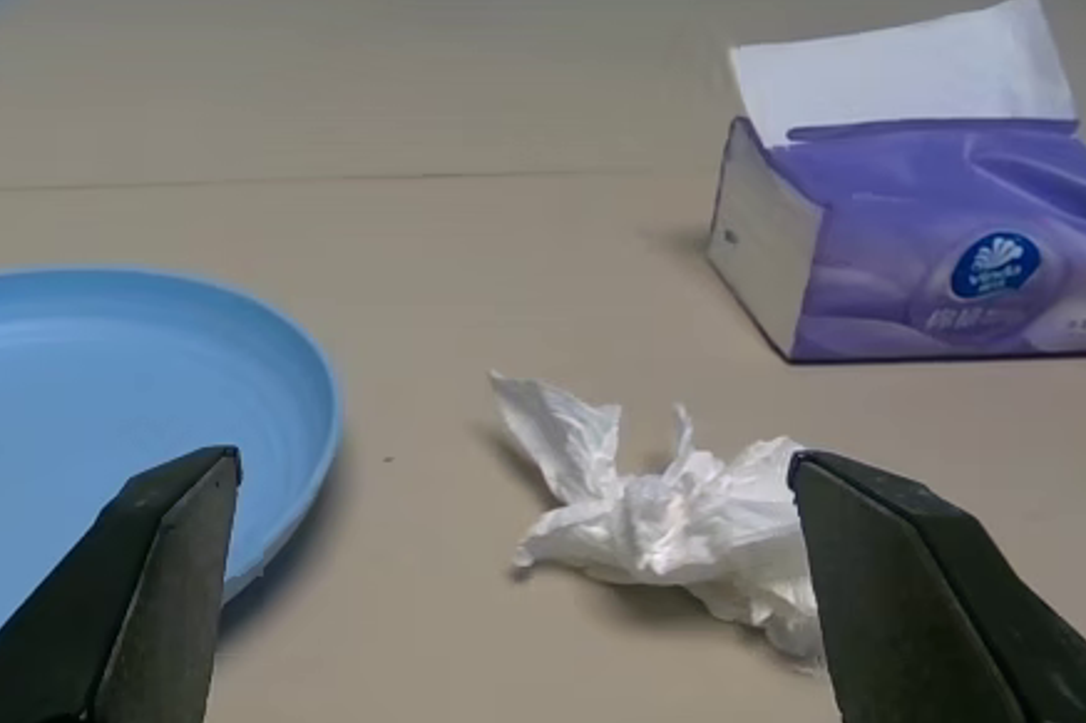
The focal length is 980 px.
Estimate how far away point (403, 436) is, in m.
0.288
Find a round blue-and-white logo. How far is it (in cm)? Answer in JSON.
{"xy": [1000, 264], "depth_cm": 30.2}
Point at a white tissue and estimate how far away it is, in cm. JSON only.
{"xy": [707, 525], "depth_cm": 21.2}
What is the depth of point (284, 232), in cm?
42.3
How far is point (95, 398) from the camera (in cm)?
29.1
